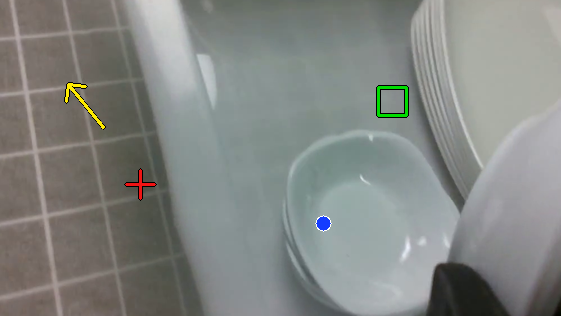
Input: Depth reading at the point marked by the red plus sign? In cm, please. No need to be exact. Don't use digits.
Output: thirty-seven centimetres
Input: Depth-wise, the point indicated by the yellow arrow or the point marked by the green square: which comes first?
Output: the point indicated by the yellow arrow
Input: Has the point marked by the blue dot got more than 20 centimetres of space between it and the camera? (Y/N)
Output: Y
